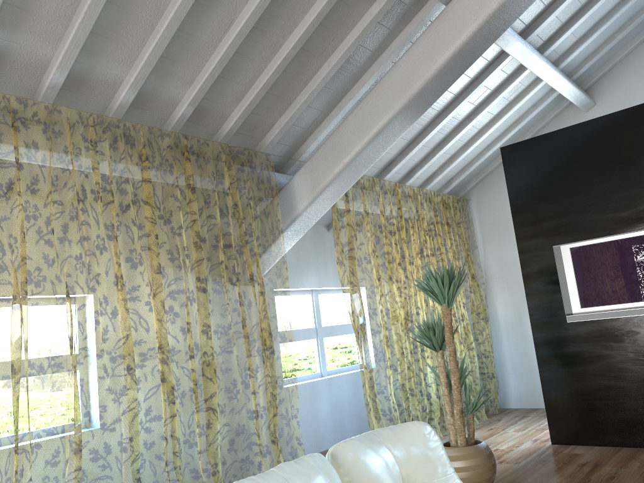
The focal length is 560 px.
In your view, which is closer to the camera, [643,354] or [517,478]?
[517,478]

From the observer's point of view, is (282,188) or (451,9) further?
(282,188)

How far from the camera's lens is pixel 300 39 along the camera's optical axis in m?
3.66

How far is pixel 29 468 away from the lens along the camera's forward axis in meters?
4.97

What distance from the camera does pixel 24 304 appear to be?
11.1 metres

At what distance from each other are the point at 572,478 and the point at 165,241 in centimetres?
680

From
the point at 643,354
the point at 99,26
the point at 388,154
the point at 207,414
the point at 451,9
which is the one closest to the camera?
the point at 99,26

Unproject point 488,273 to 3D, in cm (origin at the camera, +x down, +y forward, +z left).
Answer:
(39, 684, -204)

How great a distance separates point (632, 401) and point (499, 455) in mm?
1101

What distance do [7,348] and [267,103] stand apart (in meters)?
5.81

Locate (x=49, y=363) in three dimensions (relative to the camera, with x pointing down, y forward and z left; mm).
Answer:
(1580, 7239, 3539)

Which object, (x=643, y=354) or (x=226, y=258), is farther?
(x=226, y=258)

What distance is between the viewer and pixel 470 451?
3.72 m

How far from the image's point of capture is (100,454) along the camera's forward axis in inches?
296

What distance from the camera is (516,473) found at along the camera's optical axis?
396 cm

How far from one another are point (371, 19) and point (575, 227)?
2.40 meters

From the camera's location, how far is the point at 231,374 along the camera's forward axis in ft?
28.9

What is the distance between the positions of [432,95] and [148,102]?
1.93 m

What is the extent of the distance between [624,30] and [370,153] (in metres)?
3.24

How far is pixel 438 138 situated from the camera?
18.7ft

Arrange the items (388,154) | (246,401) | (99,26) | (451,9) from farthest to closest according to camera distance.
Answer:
(246,401) → (388,154) → (451,9) → (99,26)

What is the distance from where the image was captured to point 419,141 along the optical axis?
17.9ft

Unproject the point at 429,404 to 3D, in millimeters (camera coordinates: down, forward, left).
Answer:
(3436, 11744, -2271)
